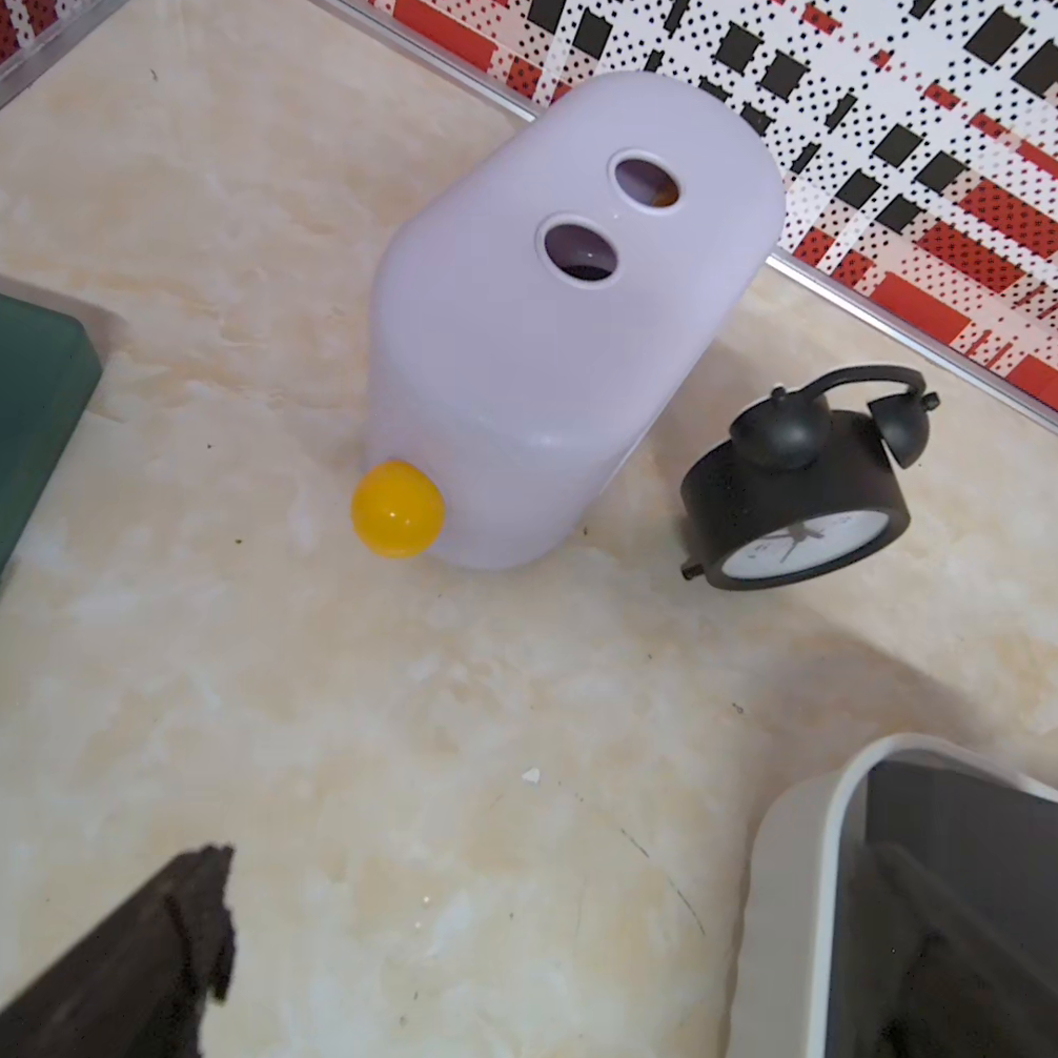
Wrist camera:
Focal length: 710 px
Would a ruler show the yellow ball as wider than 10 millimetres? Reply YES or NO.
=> YES
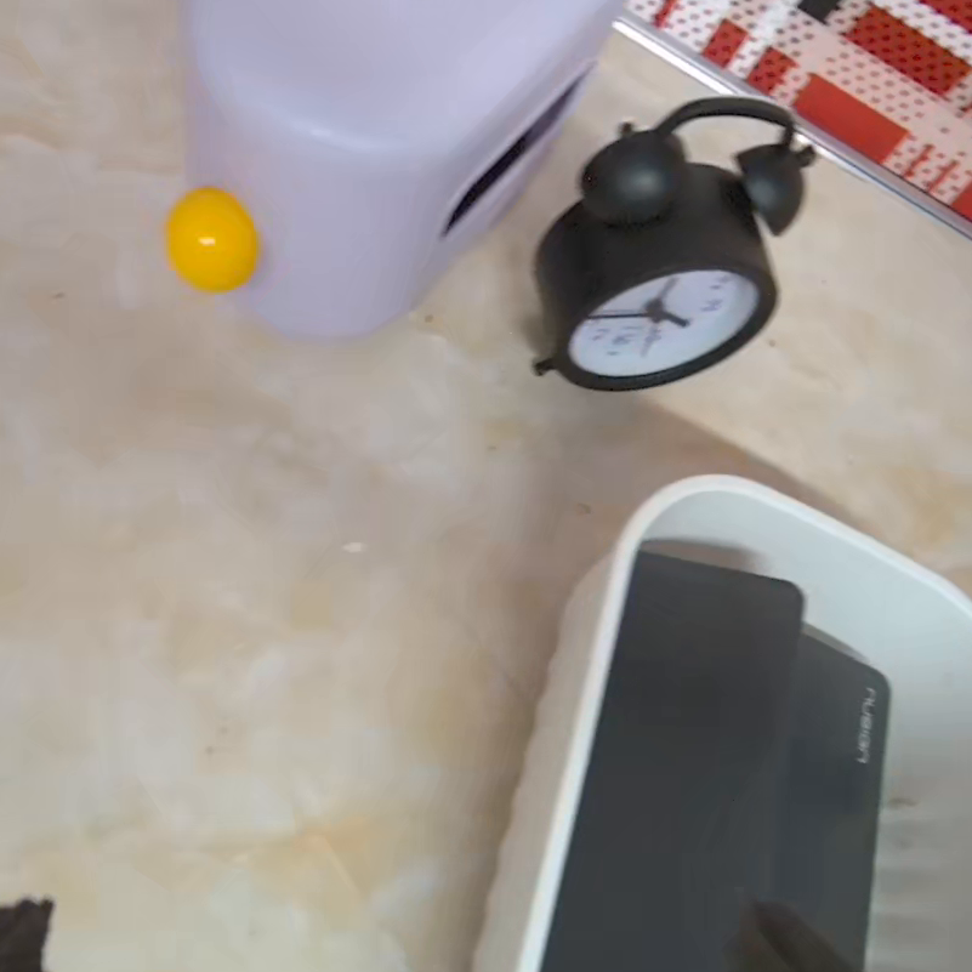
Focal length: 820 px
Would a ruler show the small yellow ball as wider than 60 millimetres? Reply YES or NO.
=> NO
